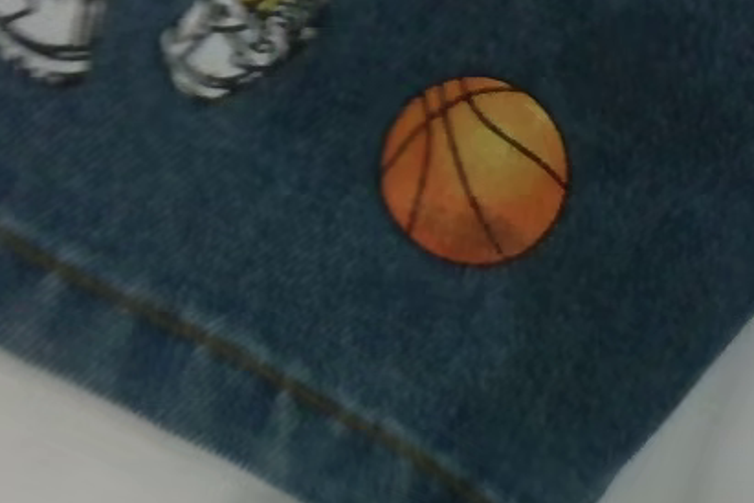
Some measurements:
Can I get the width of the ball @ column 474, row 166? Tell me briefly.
To grasp the ball @ column 474, row 166, the gripper must open about 29 millimeters.
